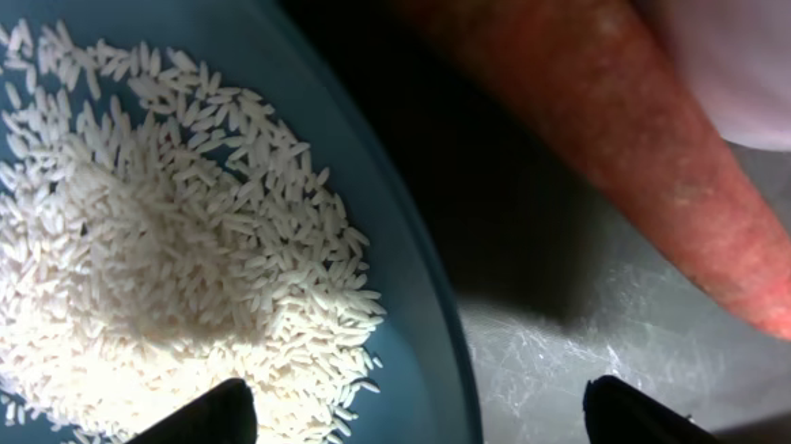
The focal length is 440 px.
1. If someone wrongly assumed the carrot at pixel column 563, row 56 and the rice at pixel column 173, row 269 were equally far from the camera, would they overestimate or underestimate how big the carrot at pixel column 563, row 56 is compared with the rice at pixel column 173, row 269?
Overestimate
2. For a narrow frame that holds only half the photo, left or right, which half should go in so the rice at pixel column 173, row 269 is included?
Left
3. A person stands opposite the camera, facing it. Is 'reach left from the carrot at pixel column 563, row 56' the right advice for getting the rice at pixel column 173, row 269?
No
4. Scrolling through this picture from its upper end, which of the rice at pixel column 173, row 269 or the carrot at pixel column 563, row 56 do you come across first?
The carrot
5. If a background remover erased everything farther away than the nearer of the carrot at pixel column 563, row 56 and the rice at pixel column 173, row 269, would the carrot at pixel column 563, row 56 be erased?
No
